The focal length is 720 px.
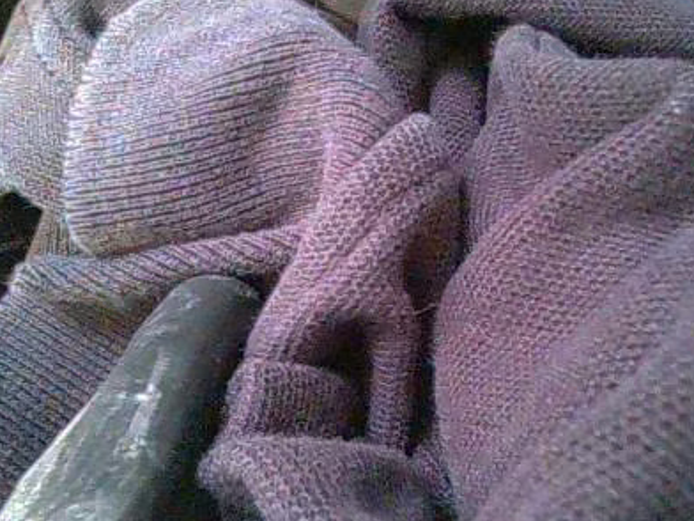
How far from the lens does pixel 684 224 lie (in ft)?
0.211

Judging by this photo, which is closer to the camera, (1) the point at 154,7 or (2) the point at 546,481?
(2) the point at 546,481

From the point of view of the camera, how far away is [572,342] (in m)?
0.063

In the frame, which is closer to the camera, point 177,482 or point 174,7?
point 177,482

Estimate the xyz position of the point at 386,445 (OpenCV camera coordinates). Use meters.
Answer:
(0.004, 0.019, 0.073)

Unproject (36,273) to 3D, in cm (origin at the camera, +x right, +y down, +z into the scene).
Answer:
(-4.2, 0.2, 9.9)

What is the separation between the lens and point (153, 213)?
0.295 ft

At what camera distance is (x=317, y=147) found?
8.8 centimetres

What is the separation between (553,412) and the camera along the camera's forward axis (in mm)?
60

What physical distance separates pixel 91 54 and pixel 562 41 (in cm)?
6.6

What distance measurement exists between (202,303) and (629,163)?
4.6 centimetres

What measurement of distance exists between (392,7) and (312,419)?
5.3cm

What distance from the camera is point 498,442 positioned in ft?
0.213

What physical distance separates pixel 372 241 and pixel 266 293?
0.019 meters

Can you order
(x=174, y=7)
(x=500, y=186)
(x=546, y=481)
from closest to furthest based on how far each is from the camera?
1. (x=546, y=481)
2. (x=500, y=186)
3. (x=174, y=7)

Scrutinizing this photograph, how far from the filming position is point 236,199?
9.0 cm

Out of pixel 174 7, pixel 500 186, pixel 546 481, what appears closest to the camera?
pixel 546 481

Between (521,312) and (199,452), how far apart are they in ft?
0.104

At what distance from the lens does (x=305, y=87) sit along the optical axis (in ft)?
0.288

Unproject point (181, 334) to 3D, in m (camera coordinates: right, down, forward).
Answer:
(-0.017, 0.007, 0.074)

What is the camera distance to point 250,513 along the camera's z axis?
6.3cm

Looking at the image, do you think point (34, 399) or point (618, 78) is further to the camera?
point (34, 399)

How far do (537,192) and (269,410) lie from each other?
0.032 m
